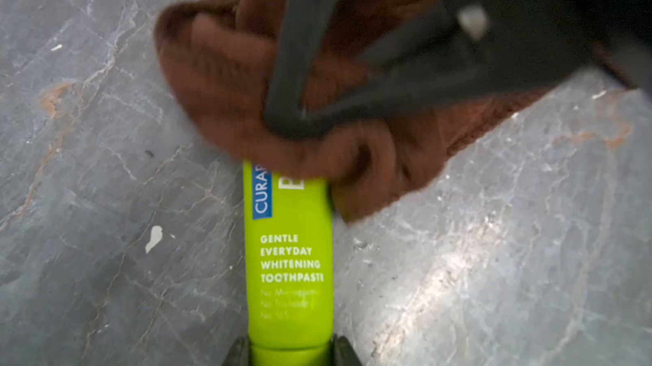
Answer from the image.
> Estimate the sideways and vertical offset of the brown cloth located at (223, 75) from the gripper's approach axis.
0.022 m left and 0.080 m up
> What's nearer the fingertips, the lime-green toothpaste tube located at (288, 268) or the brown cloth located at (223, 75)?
The lime-green toothpaste tube
